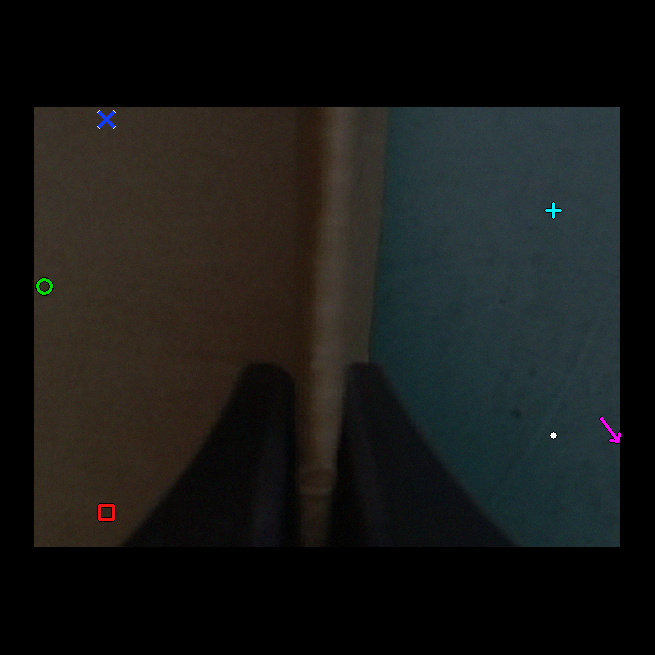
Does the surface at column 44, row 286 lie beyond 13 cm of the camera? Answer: Yes.
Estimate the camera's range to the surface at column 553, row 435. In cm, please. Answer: 20.5 cm.
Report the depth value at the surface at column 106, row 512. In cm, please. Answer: 20.8 cm.
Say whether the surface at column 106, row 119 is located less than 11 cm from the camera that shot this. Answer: No.
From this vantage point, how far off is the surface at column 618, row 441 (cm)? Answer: 20.5 cm.
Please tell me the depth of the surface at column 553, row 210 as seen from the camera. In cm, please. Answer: 20.5 cm.
